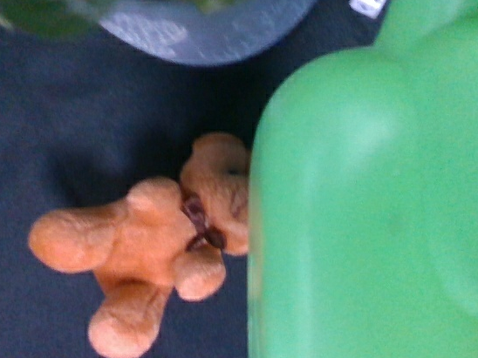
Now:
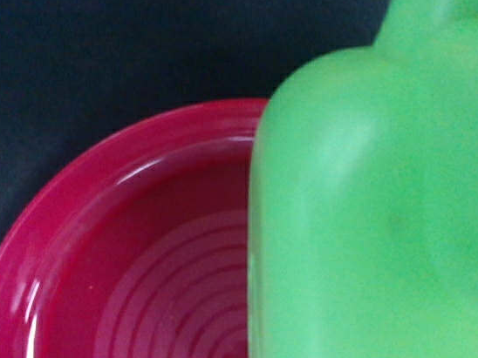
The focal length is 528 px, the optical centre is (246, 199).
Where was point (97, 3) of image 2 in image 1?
[41, 326]
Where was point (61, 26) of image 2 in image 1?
[14, 331]
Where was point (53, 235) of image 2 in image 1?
out of view
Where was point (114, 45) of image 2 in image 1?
[41, 355]
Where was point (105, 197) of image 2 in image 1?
out of view
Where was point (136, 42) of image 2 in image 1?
out of view
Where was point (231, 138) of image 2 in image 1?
out of view
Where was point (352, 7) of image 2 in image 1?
out of view
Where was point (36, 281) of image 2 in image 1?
out of view
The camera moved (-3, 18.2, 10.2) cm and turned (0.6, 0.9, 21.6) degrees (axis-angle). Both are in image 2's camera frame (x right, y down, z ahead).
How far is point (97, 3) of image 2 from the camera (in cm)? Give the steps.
In image 1: (41, 326)
Lens distortion: small
With the camera's turn undone = (41, 326) rotated by (-0.6, -0.9, -21.6) degrees = (94, 401)
Parallax in y = 401 − 3 = 398 px
Pixels from centre = 401 − 199 = 202 px
Depth = (focal length × move down − pixels from centre × move ahead) ÷ parallax = (528 × 18.2 − 202 × 10.2) ÷ 398 = (9609.6 − 2060.4) ÷ 398 = 7549.2 ÷ 398 = 19.0 cm
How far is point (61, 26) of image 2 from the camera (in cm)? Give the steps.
In image 1: (14, 331)
Lens distortion: small
With the camera's turn undone = (14, 331) rotated by (-0.6, -0.9, -21.6) degrees = (70, 416)
Parallax in y = 416 − 26 = 390 px
Pixels from centre = 416 − 199 = 217 px
Depth = (focal length × move down − pixels from centre × move ahead) ÷ parallax = (528 × 18.2 − 217 × 10.2) ÷ 390 = (9609.6 − 2213.4) ÷ 390 = 7396.2 ÷ 390 = 19.0 cm
